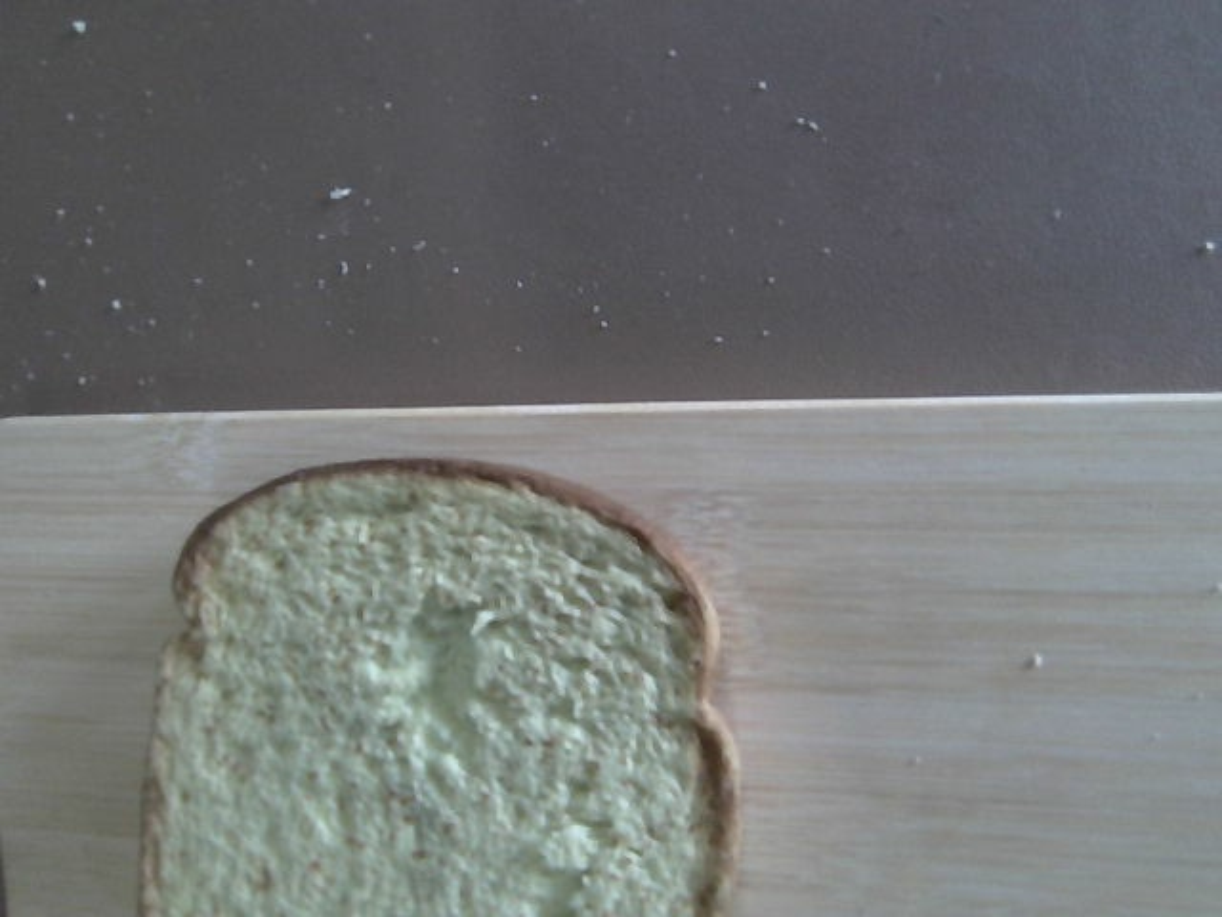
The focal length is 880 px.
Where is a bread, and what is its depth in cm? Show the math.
Location: (434, 688)
Edges: (159, 688), (707, 688)
Apparent size = 707 − 159 = 548 px
Physical size ≈ 10.5 cm
Distance from the camera = focal length × physical size ÷ apparent size = 880 × 10.5 ÷ 548 = 16.9 cm
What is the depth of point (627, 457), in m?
0.18
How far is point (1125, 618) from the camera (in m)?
0.16
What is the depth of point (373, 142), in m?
0.20
